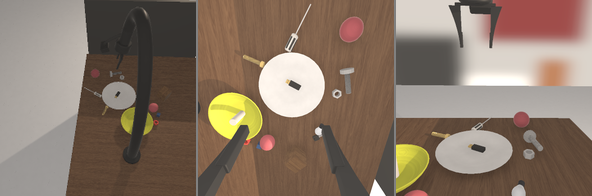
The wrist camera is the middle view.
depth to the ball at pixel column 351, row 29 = 27.3 centimetres.
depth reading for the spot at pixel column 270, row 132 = 43.1 centimetres.
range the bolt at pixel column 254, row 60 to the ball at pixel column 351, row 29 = 26.8 centimetres.
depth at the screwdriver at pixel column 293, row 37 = 31.1 centimetres.
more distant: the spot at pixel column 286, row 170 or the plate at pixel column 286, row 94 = The spot at pixel column 286, row 170.
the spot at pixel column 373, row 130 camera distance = 42.2 centimetres.
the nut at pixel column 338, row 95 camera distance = 37.3 centimetres.
